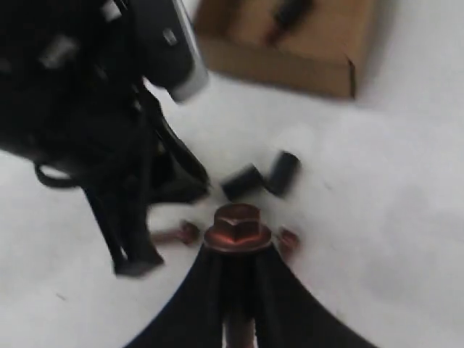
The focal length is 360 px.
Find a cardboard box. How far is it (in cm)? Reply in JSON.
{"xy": [222, 27], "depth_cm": 28.0}
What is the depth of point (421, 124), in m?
0.239
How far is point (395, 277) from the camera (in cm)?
22.4
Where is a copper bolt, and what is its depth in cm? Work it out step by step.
Location: (185, 233)
Edges: (154, 233), (199, 233)
Size in pixels = 199 - 154 = 45 px
Physical size ~ 3.1 cm
Depth = focal length * physical size / size in pixels = 360 * 3.1 / 45 = 24.8 cm
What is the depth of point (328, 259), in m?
0.230
